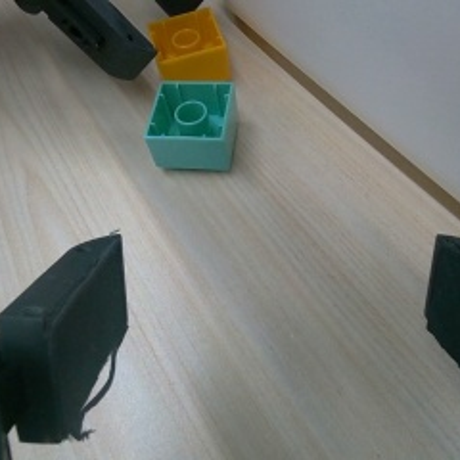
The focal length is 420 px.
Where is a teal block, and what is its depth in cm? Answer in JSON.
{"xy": [190, 137], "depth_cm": 15.8}
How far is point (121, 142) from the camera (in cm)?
19.1
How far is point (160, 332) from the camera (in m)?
0.144
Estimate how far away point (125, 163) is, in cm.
18.4
